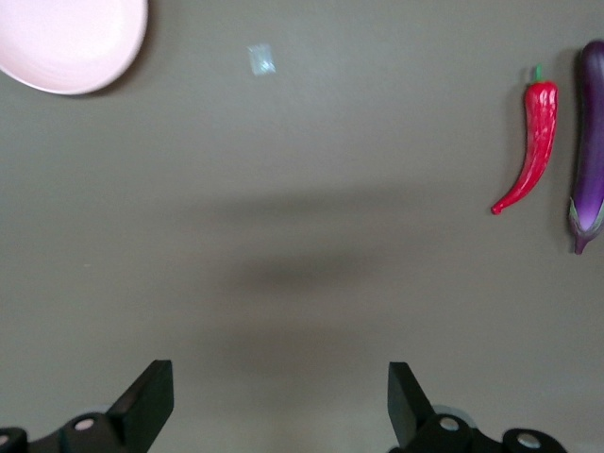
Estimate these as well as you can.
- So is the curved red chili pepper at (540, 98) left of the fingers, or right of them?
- right
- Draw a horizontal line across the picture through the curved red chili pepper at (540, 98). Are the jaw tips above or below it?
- below
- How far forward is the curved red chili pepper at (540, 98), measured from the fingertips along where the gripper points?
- about 263 mm
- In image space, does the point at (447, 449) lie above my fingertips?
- no
